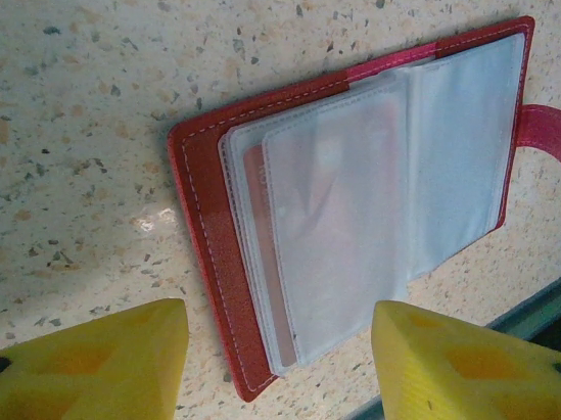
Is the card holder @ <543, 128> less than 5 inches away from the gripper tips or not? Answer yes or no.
no
